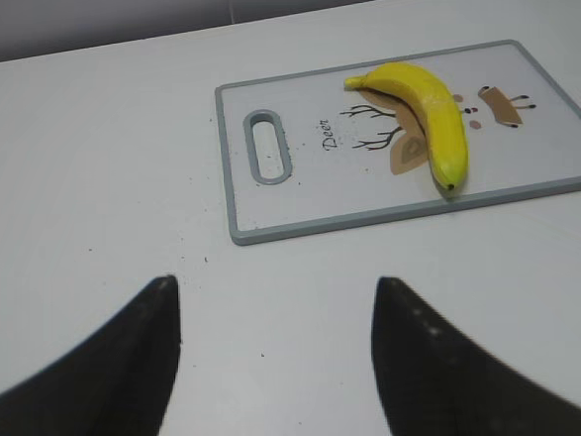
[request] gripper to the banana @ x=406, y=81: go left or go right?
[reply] right
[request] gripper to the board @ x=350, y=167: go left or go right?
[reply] right
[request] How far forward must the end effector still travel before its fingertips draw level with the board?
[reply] 345 millimeters
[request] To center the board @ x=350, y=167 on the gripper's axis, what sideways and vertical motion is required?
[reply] 76 millimeters to the right and 78 millimeters down
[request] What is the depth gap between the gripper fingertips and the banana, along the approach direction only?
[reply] 406 millimeters
